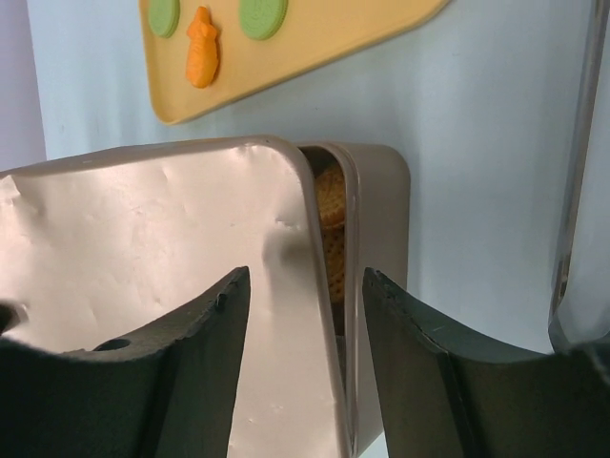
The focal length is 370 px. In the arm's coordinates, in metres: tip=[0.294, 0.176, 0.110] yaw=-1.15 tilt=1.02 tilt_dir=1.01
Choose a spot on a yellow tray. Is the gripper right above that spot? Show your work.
Yellow tray: pixel (320, 31)
Spot straight below the gripper: (313, 272)
Error right in the picture ≈ -0.059 m
Error up in the picture ≈ 0.134 m
Picture right, in the arm's axes = (cos(yaw), sin(yaw)) = (cos(-1.15), sin(-1.15)) = (0.408, -0.913)
Picture up, in the arm's axes = (-sin(yaw), cos(yaw)) = (0.913, 0.408)
Move = error right × picture right + error up × picture up = -0.059 × (0.408, -0.913) + 0.134 × (0.913, 0.408) = (0.098, 0.109) m
Goal = tip + move = (0.294, 0.176) + (0.098, 0.109) = (0.392, 0.285) m
Distance to move = √(0.098² + 0.109²) = 0.147 m
Lined up (within 0.02 m)? 0.147 ≥ 0.02, so no
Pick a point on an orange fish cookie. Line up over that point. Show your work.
Orange fish cookie: pixel (202, 57)
Spot straight below the gripper: (313, 272)
Error right in the picture ≈ -0.168 m
Error up in the picture ≈ 0.139 m
Picture right, in the arm's axes = (cos(yaw), sin(yaw)) = (cos(-1.15), sin(-1.15)) = (0.408, -0.913)
Picture up, in the arm's axes = (-sin(yaw), cos(yaw)) = (0.913, 0.408)
Move = error right × picture right + error up × picture up = -0.168 × (0.408, -0.913) + 0.139 × (0.913, 0.408) = (0.058, 0.210) m
Goal = tip + move = (0.294, 0.176) + (0.058, 0.210) = (0.352, 0.386) m
Distance to move = √(0.058² + 0.210²) = 0.218 m
Lined up before moving (within 0.02 m)? 0.218 ≥ 0.02, so no
